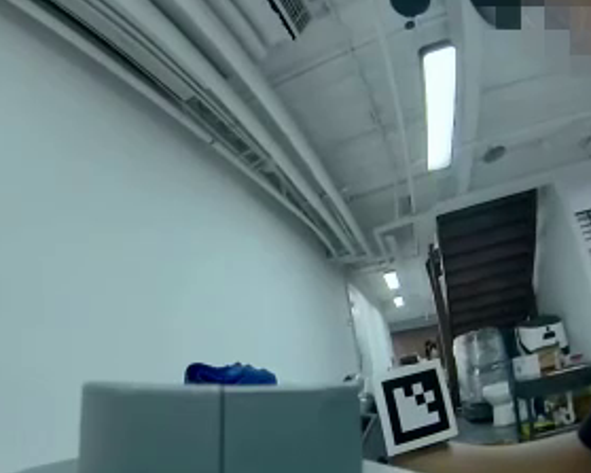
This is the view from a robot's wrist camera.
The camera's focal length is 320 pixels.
Q1. Work out how far the spot at column 134, row 66 is from the camera's viewpoint. (in metres) Number only.
A1. 1.39

Q2. Work out how far the spot at column 185, row 136 is from the camera's viewpoint. (in metres) Number only.
A2. 1.75

Q3. Work out how far the spot at column 390, row 145 is from the camera's viewpoint. (in metres) Number only.
A3. 2.75

